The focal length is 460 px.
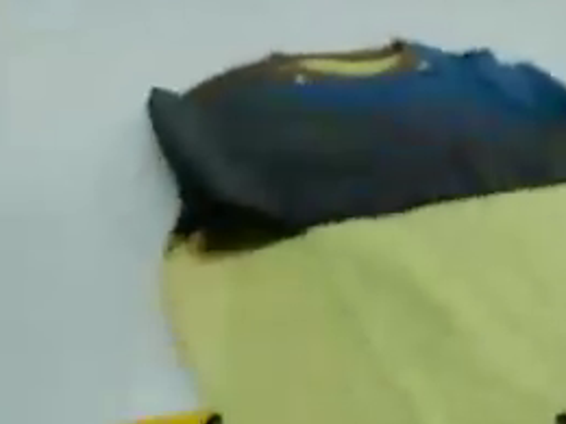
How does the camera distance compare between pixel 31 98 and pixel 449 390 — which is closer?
pixel 449 390

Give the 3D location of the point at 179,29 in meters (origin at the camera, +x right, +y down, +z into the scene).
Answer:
(-0.119, -0.195, 0.468)

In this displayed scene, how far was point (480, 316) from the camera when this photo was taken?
7.81 inches

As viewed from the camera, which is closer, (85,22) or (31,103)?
(31,103)

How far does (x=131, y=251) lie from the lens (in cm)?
23.7

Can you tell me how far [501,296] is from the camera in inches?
8.09

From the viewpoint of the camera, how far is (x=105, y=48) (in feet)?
1.43

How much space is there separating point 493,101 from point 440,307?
0.22 meters

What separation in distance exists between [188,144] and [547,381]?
0.23m

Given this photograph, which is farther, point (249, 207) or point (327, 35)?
point (327, 35)

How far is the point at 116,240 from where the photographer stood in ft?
0.80

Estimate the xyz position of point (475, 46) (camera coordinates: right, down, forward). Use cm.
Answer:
(20.8, -18.8, 46.1)

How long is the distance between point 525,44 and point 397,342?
0.47 metres

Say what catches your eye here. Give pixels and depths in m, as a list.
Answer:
- folded garment [377, 135]: 0.296 m
- white desk [7, 196]: 0.269 m
- yellow template [484, 346]: 0.187 m

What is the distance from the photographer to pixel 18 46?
1.519ft

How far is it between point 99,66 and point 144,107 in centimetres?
10.8

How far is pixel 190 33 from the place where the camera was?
45.7cm

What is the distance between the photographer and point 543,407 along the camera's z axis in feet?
0.53
